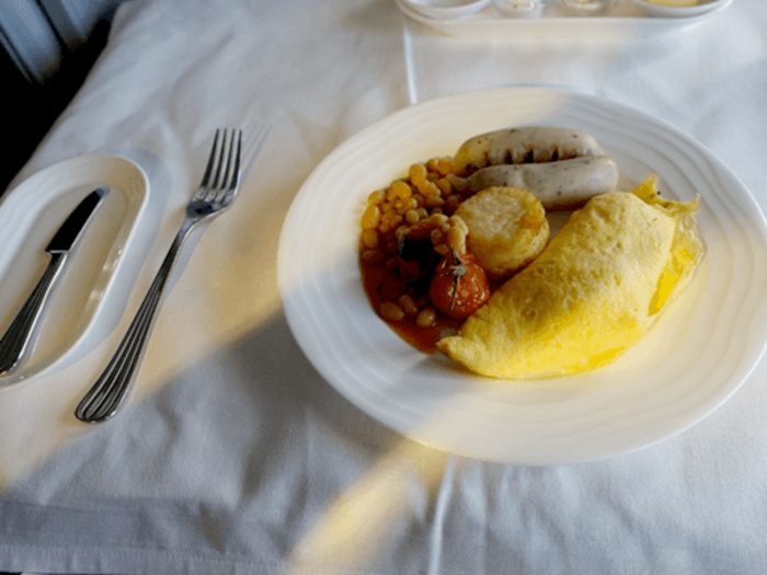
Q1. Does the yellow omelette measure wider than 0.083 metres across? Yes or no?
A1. no

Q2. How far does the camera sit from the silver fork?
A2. 0.300 metres

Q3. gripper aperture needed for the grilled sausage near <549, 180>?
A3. 0.024 metres

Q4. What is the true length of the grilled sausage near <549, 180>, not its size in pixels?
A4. 0.089 metres

